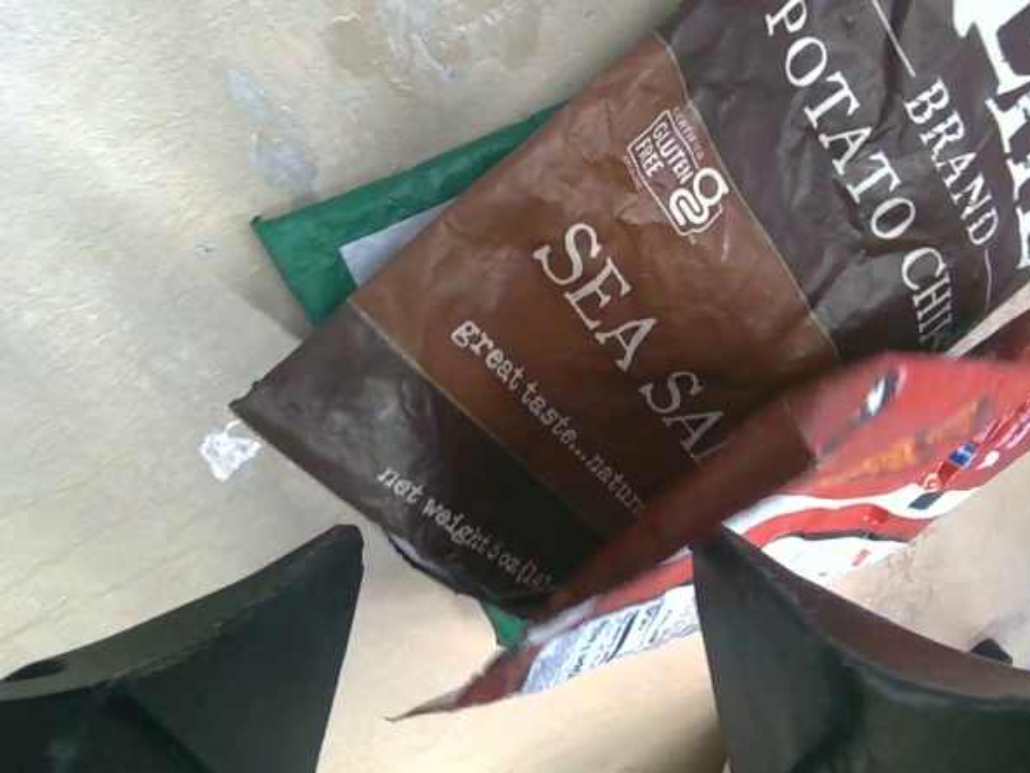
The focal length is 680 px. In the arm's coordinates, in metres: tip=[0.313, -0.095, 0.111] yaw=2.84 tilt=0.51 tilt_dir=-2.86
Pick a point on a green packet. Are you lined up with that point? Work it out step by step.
Green packet: at (325, 246)
Spot straight below the gripper: (448, 414)
Gap right in the picture: about -0.023 m
Gap up in the picture: about 0.045 m
Picture right, in the arm's axes = (cos(yaw), sin(yaw)) = (cos(2.84), sin(2.84)) = (-0.955, 0.297)
Picture up, in the arm's axes = (-sin(yaw), cos(yaw)) = (-0.297, -0.955)
Move = gap right * picture right + gap up * picture up = -0.023 * (-0.955, 0.297) + 0.045 * (-0.297, -0.955) = (0.009, -0.050) m
New position = tip + move = (0.313, -0.095) + (0.009, -0.050) = (0.322, -0.145) m
Length of the move = sqrt(0.009^2 + (-0.050)^2) = 0.051 m
Lined up (within 0.02 m)? 0.051 >= 0.02, so no
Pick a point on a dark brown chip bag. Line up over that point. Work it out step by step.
Dark brown chip bag: at (800, 189)
Spot straight below the gripper: (448, 414)
Gap right in the picture: about 0.101 m
Gap up in the picture: about 0.056 m
Picture right, in the arm's axes = (cos(yaw), sin(yaw)) = (cos(2.84), sin(2.84)) = (-0.955, 0.297)
Picture up, in the arm's axes = (-sin(yaw), cos(yaw)) = (-0.297, -0.955)
Move = gap right * picture right + gap up * picture up = 0.101 * (-0.955, 0.297) + 0.056 * (-0.297, -0.955) = (-0.113, -0.023) m
New position = tip + move = (0.313, -0.095) + (-0.113, -0.023) = (0.200, -0.118) m
Length of the move = sqrt((-0.113)^2 + (-0.023)^2) = 0.115 m
Lined up before the move (within 0.02 m)? 0.115 >= 0.02, so no
